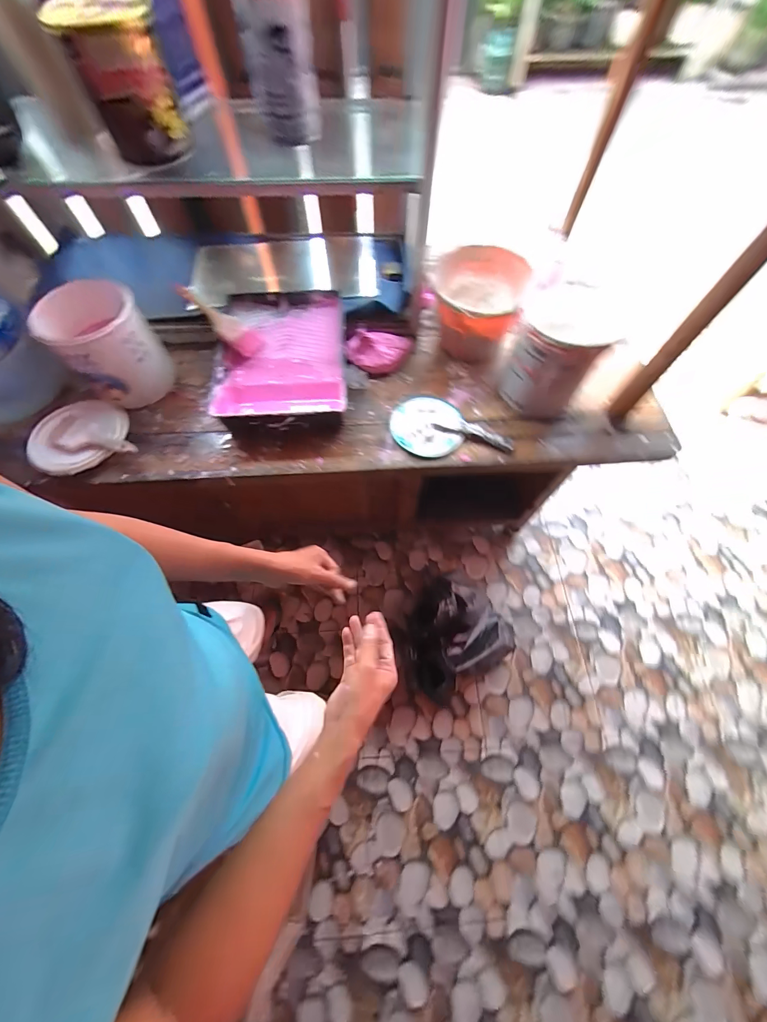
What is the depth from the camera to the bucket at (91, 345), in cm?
75.2
